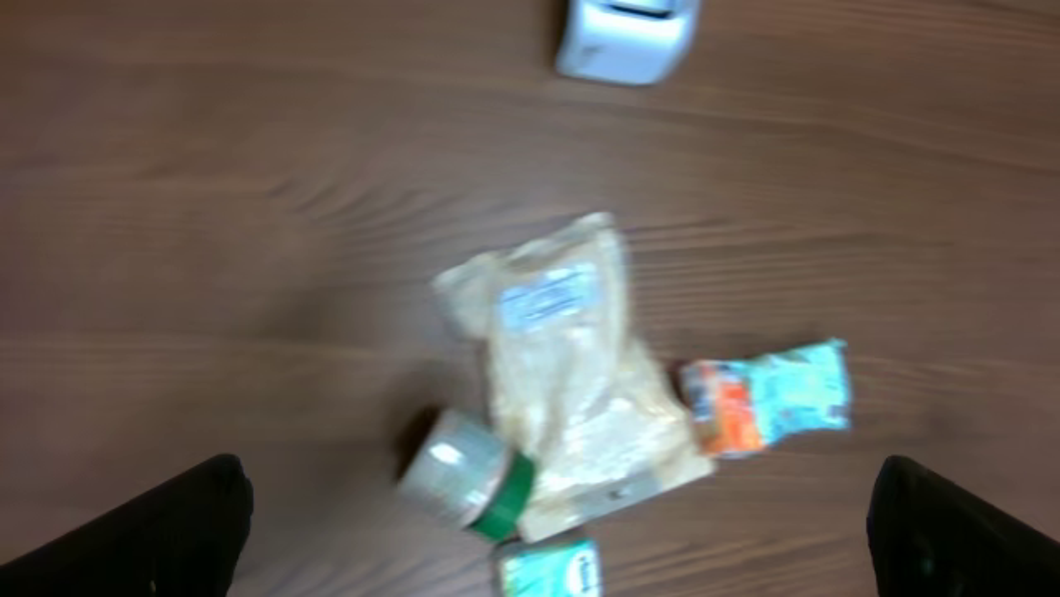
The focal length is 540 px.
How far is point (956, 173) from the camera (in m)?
0.547
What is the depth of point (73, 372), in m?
0.368
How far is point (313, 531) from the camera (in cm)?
39.6
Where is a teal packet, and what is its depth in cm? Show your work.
Location: (550, 569)
Opposite edges: (497, 567), (598, 567)
Size in pixels = 598 - 497 = 101 px
True size ~ 7.9 cm
Depth = focal length * true size / size in pixels = 540 * 7.9 / 101 = 42.2 cm
